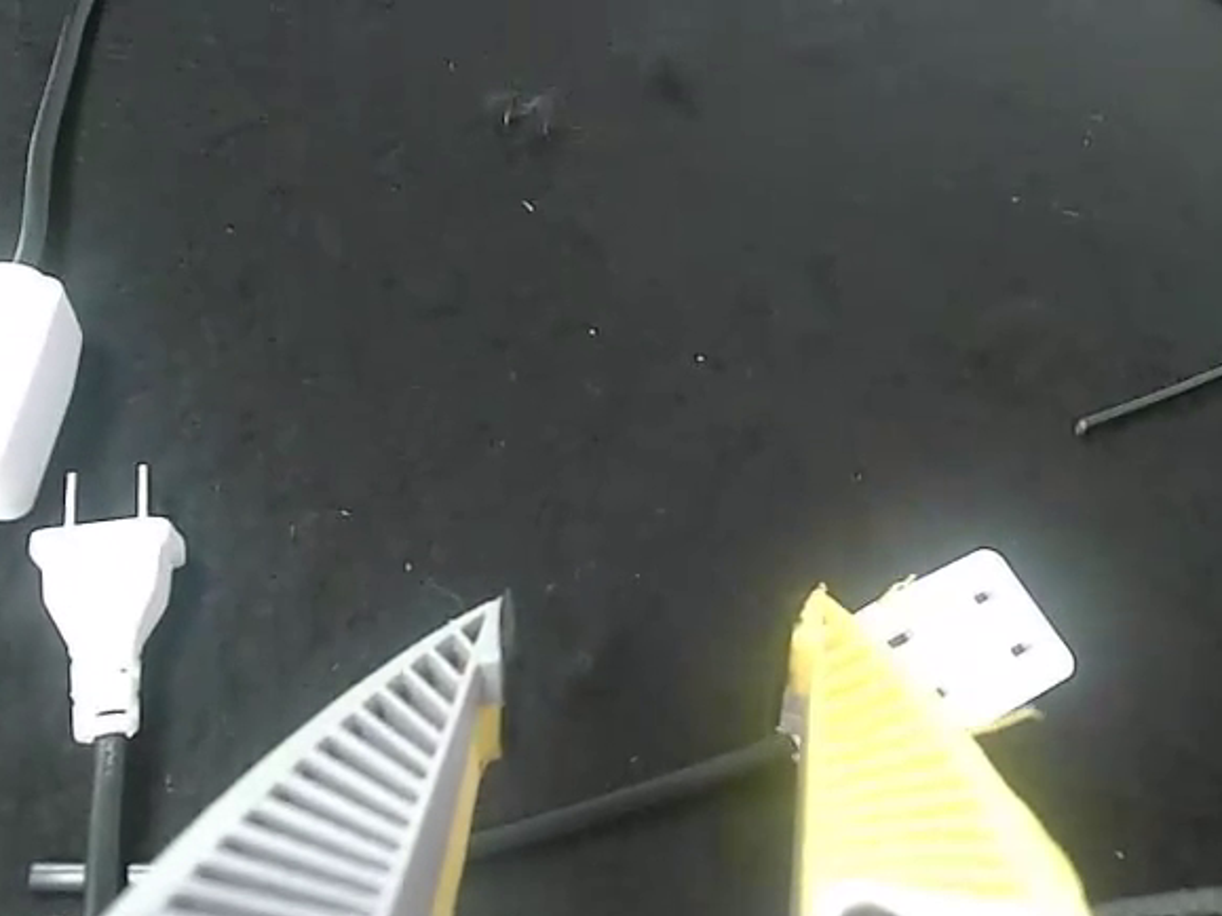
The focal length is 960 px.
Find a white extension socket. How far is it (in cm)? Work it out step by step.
Pixel: (22, 332)
Endpoints: (23, 264), (23, 516)
Apparent size = 516 - 264 = 252 px
True size ≈ 5.4 cm
Distance from the camera = focal length × true size / apparent size = 960 × 5.4 / 252 = 20.6 cm
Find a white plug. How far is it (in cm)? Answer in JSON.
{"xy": [106, 568], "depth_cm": 17.4}
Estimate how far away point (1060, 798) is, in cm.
19.3
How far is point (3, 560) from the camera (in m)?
0.188
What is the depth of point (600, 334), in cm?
24.1
